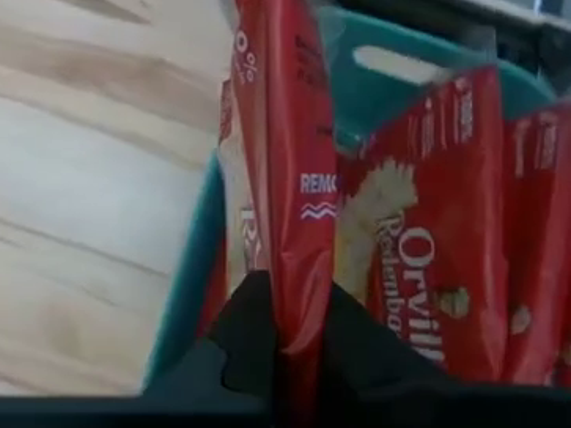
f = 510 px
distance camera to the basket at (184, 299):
21 cm.
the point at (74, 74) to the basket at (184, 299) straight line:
14 cm.
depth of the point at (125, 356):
24 cm.
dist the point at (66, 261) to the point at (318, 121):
19 cm.
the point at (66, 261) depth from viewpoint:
24 cm.
